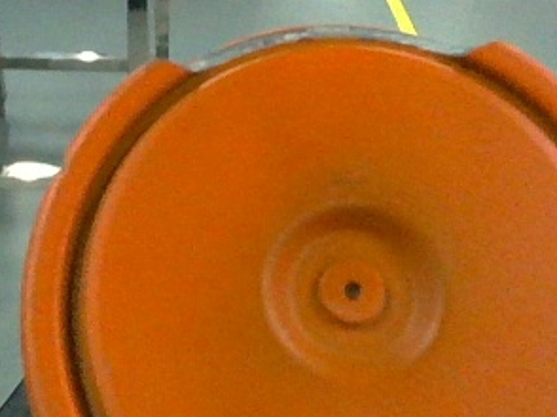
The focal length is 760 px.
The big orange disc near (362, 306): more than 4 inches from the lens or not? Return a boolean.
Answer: false
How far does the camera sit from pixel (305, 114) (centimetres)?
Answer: 7.1 centimetres or so.
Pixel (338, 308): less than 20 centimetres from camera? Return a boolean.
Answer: true
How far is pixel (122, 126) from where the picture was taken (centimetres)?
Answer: Looks like 7.0 centimetres.
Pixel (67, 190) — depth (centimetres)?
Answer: That's 7.0 centimetres.
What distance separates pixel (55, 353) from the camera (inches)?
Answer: 2.7 inches.
